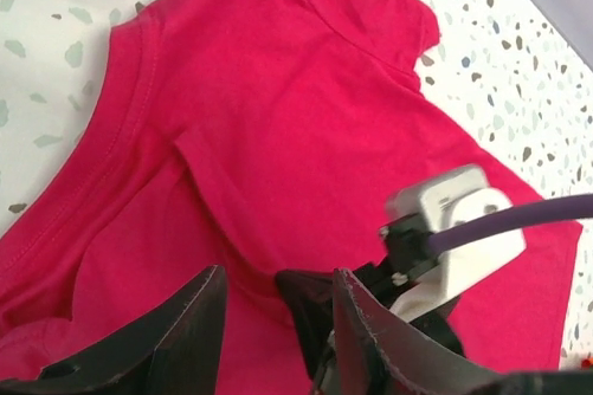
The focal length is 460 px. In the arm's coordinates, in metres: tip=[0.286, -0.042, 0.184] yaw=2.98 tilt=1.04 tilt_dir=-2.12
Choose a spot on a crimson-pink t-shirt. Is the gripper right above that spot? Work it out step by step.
Crimson-pink t-shirt: pixel (263, 117)
Spot straight below the gripper: (137, 255)
Offset right in the picture ≈ 0.090 m
Offset up in the picture ≈ 0.102 m
Picture right, in the arm's axes = (cos(yaw), sin(yaw)) = (cos(2.98), sin(2.98)) = (-0.987, 0.161)
Picture up, in the arm's axes = (-sin(yaw), cos(yaw)) = (-0.161, -0.987)
Move = offset right · picture right + offset up · picture up = 0.090 · (-0.987, 0.161) + 0.102 · (-0.161, -0.987) = (-0.105, -0.086) m
Goal = tip + move = (0.286, -0.042) + (-0.105, -0.086) = (0.181, -0.128) m
Distance to move = √((-0.105)² + (-0.086)²) = 0.136 m
Lined up (within 0.02 m)? 0.136 ≥ 0.02, so no
